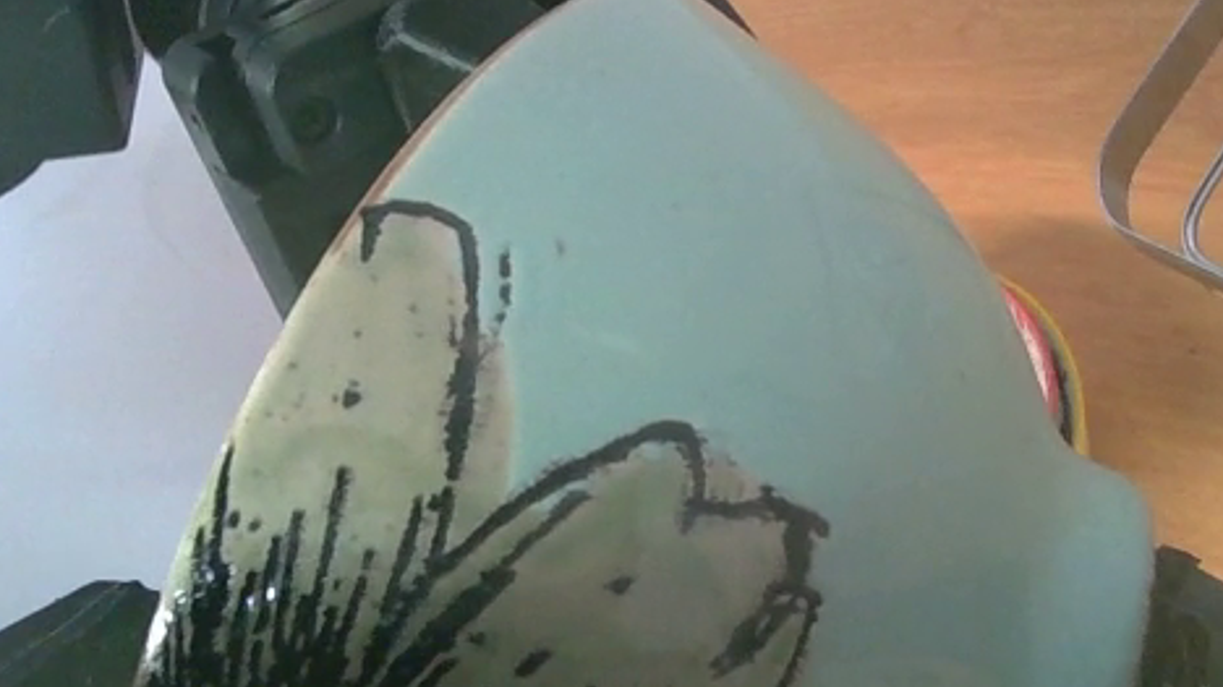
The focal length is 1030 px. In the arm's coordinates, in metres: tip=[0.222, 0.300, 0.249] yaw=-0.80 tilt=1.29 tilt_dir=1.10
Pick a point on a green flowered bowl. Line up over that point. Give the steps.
Green flowered bowl: at (654, 560)
Spot straight below the gripper: (639, 643)
Gap right in the picture ~ 0.021 m
Gap up in the picture ~ -0.003 m
Picture right, in the arm's axes = (cos(yaw), sin(yaw)) = (cos(-0.80), sin(-0.80)) = (0.697, -0.717)
Picture up, in the arm's axes = (-sin(yaw), cos(yaw)) = (0.717, 0.697)
Move = gap right * picture right + gap up * picture up = 0.021 * (0.697, -0.717) + (-0.003) * (0.717, 0.697) = (0.012, -0.017) m
Goal = tip + move = (0.222, 0.300) + (0.012, -0.017) = (0.234, 0.283) m
Length of the move = sqrt(0.012**2 + (-0.017)**2) = 0.021 m
Lined up to begin with (within 0.02 m)? 0.021 >= 0.02, so no
